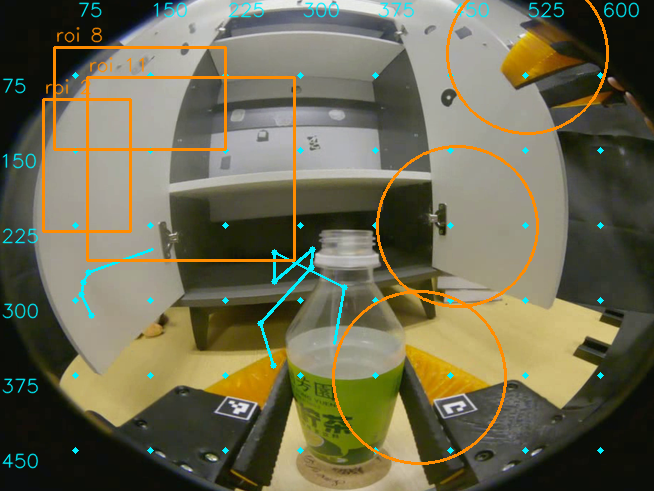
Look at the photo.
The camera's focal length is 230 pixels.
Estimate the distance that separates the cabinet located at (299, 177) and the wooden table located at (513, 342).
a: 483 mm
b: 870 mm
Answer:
a
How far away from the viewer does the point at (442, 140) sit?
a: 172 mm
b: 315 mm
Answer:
b
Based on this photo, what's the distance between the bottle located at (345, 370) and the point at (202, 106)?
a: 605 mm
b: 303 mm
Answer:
a
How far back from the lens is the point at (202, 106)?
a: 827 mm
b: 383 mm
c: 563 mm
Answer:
b
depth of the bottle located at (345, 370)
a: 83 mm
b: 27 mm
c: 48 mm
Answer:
a
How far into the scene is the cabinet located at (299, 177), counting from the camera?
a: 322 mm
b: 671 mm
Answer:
a
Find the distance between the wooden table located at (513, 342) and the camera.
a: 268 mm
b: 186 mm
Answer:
a
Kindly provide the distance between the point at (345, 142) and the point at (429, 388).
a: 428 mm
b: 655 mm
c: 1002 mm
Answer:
b
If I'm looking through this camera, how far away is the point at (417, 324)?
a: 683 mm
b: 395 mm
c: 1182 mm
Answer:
b
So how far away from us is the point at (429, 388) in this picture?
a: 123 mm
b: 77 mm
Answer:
b
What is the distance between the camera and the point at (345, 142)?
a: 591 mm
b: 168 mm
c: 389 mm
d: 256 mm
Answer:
a
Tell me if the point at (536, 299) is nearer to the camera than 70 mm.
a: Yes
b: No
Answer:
b
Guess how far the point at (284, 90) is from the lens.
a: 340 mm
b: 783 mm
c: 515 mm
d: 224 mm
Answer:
c
